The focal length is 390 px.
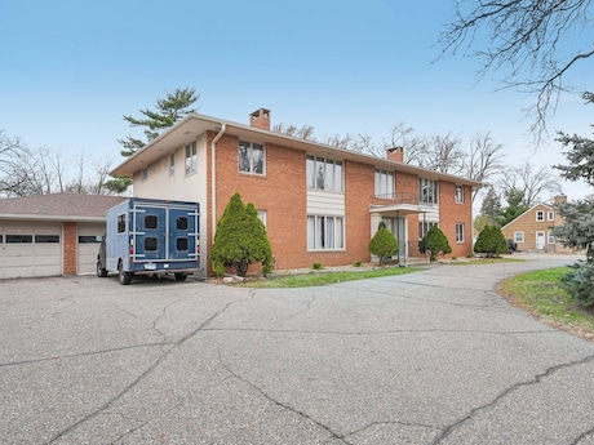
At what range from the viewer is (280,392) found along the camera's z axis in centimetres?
365

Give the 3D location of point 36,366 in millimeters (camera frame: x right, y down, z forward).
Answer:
(-2886, 1594, 4520)

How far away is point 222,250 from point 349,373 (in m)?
9.20

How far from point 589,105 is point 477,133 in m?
36.7

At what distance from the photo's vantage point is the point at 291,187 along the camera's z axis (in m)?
16.3

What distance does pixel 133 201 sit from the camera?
11.5 metres

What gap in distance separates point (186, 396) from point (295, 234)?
1283 centimetres

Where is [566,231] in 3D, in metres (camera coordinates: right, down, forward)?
(4.74, 0.15, 6.71)

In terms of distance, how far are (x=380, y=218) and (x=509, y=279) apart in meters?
8.13

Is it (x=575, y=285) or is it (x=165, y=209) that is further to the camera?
(x=165, y=209)

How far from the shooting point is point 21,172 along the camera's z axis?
3035cm

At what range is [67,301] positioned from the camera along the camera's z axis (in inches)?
365

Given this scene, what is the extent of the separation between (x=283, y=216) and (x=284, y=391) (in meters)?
12.4

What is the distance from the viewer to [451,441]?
2.74 meters

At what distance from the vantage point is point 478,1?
8.60m

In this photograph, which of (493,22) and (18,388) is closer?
(18,388)

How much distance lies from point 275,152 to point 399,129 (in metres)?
26.3

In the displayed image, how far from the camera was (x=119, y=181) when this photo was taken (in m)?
33.8

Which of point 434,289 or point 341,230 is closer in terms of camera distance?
point 434,289

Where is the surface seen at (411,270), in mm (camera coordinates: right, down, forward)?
(4467, 1824, 15132)

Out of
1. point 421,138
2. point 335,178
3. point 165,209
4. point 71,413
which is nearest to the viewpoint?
point 71,413

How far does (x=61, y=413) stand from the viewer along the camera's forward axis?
10.8ft

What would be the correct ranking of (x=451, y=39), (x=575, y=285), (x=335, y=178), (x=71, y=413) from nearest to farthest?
(x=71, y=413) < (x=575, y=285) < (x=451, y=39) < (x=335, y=178)
